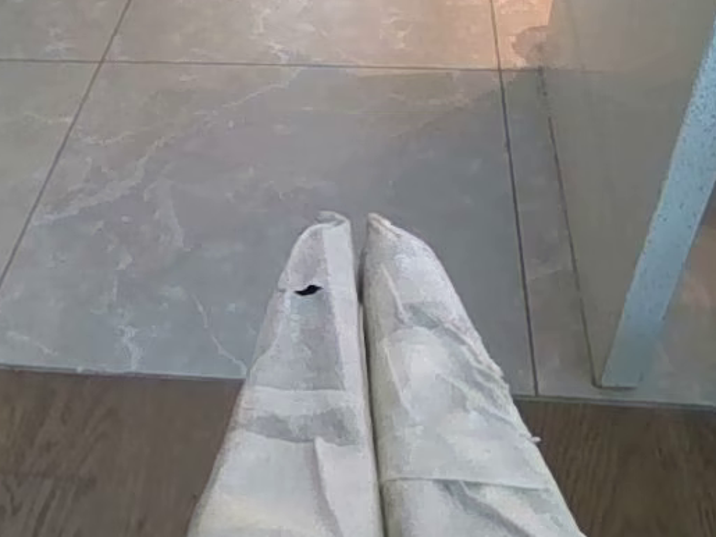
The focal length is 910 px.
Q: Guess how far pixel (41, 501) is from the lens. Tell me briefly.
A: The camera sees pixel (41, 501) at a depth of 32.6 in.
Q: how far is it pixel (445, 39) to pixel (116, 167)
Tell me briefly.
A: Measured point to point, pixel (445, 39) and pixel (116, 167) are 22.2 in apart.
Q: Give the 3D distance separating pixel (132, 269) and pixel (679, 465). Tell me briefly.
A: Pixel (132, 269) and pixel (679, 465) are 24.5 in apart.
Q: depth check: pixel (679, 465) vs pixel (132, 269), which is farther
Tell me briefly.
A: Comparing how far pixel (679, 465) and pixel (132, 269) are from the camera, the farther is pixel (132, 269).
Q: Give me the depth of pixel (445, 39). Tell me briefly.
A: The depth of pixel (445, 39) is 56.8 in.
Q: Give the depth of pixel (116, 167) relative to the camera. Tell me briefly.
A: Relative to the camera, pixel (116, 167) sits at a depth of 47.0 in.
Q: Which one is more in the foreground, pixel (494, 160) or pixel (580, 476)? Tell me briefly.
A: Between pixel (494, 160) and pixel (580, 476), the one that comes first in depth is pixel (580, 476).
